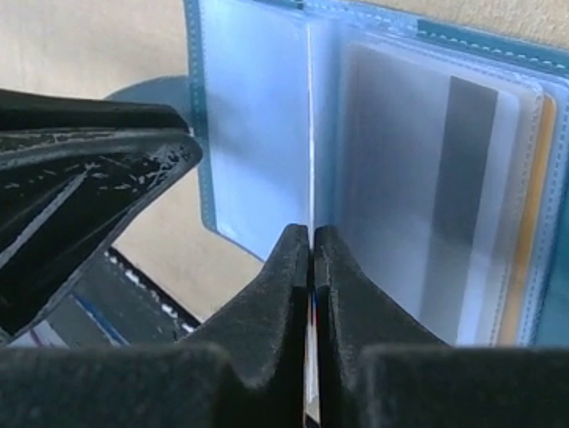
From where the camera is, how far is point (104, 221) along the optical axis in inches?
7.64

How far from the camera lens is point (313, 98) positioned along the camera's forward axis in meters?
0.179

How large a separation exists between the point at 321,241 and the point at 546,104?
0.183 ft

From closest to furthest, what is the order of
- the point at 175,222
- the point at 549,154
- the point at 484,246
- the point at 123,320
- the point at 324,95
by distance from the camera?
the point at 549,154 < the point at 484,246 < the point at 324,95 < the point at 175,222 < the point at 123,320

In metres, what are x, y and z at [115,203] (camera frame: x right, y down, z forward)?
(-0.051, -0.003, 0.192)

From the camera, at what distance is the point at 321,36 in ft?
0.558

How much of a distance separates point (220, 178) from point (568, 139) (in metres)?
0.137

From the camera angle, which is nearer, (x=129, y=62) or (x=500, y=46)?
(x=500, y=46)

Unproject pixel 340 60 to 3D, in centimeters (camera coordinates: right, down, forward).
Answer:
(1.6, -4.3, 16.9)

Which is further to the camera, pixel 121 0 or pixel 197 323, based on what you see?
pixel 197 323

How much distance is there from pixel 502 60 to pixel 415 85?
2.5 cm

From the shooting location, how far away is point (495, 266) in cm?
15.4

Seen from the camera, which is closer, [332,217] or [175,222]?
[332,217]

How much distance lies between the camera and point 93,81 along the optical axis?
313 mm

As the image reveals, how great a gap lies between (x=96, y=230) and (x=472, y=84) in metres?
0.120

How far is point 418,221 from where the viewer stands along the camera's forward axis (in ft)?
0.554

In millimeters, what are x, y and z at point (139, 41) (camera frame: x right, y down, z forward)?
(-62, -74, 263)

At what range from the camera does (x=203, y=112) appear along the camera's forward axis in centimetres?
22.7

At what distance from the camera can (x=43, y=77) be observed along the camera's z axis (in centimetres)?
36.7

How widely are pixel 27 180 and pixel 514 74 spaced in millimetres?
129

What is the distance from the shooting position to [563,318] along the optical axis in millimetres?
143

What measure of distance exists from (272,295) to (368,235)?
0.299 feet

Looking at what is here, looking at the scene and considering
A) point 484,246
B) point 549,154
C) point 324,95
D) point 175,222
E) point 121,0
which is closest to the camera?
point 549,154
